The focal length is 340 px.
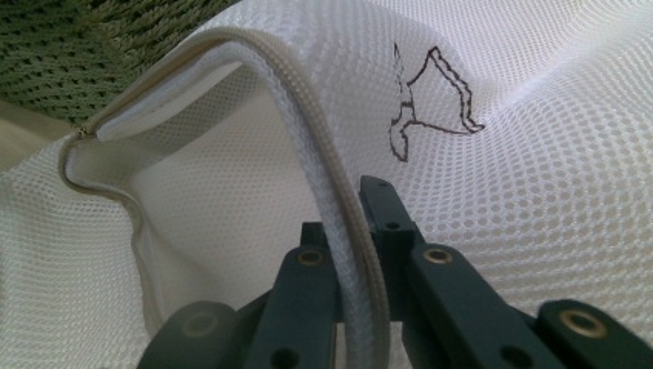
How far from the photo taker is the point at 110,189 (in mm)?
187

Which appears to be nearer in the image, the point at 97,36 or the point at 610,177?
the point at 610,177

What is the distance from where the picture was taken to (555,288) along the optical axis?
9.7 cm

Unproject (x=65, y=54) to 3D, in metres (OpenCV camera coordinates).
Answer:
(-0.172, -0.086, 0.219)

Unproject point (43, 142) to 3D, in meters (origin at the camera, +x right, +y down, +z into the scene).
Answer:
(-0.249, -0.037, 0.294)

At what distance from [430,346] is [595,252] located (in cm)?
7.0

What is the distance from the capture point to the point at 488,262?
106 mm

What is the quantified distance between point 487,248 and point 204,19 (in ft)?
0.741

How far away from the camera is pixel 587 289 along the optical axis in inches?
3.77

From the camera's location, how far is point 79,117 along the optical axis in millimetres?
285

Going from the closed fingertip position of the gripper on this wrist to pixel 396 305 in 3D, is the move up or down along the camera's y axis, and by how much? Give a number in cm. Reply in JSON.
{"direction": "down", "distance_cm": 2.2}

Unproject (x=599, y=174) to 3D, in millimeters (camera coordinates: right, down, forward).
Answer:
(93, -3, 112)

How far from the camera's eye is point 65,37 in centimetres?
20.3

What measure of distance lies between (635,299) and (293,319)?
9.9cm

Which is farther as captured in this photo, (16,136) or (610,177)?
(16,136)

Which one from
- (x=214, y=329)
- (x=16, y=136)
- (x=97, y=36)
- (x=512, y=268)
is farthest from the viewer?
(x=16, y=136)

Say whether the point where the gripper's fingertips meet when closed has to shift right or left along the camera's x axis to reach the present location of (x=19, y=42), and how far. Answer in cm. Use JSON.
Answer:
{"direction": "left", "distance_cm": 23.0}

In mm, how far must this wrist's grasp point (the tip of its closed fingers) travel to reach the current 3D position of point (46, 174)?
175

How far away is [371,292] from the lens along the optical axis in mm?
76

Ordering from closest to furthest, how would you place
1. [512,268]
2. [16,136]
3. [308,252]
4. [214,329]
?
[214,329] < [308,252] < [512,268] < [16,136]

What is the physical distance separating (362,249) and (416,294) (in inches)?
0.60

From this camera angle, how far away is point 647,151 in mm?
111

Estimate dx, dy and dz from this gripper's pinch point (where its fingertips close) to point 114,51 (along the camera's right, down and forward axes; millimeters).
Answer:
(-130, -83, 78)

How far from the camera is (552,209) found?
0.110 metres

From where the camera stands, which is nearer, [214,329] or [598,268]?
[214,329]

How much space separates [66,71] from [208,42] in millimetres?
213
